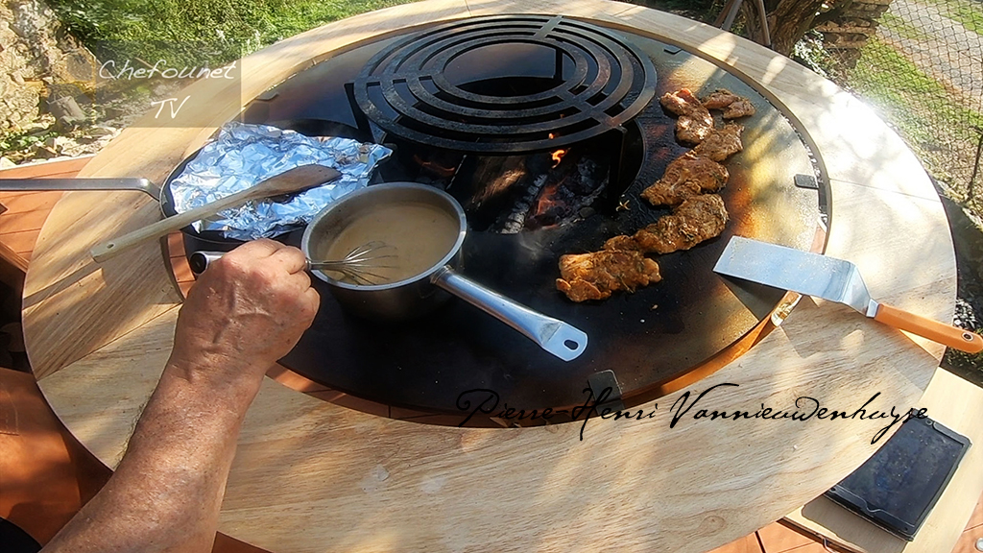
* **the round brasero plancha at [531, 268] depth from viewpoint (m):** 0.705
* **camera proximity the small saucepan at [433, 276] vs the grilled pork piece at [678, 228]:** small saucepan
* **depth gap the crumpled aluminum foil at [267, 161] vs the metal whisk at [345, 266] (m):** 0.192
